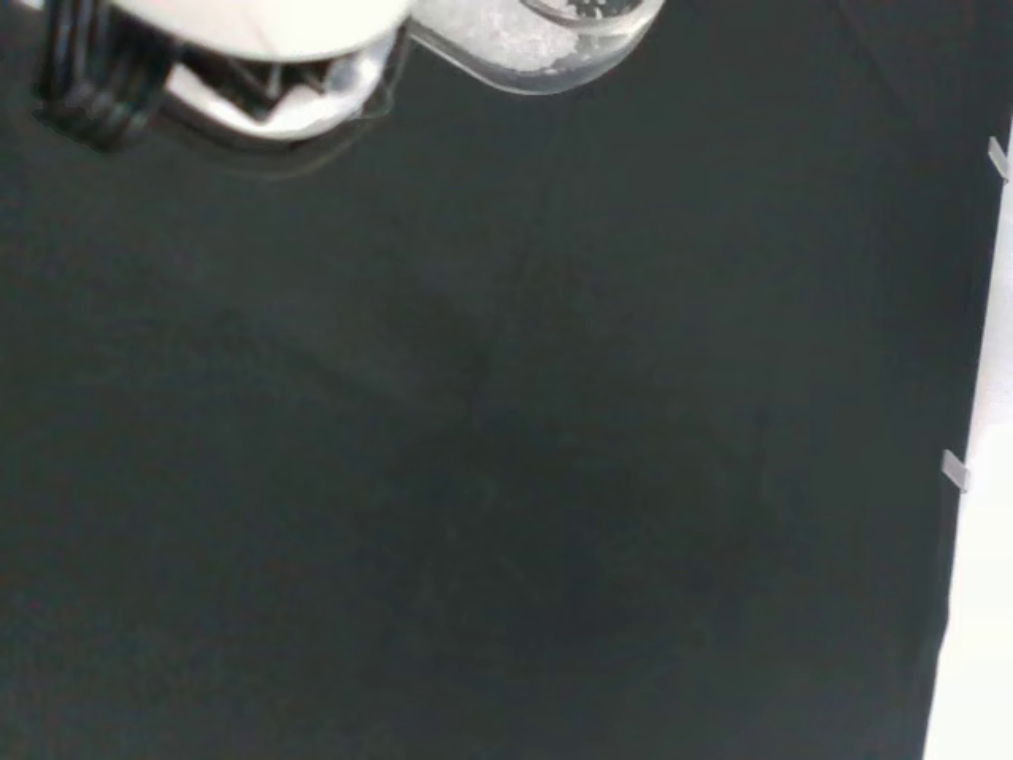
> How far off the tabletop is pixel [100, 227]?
0.0cm
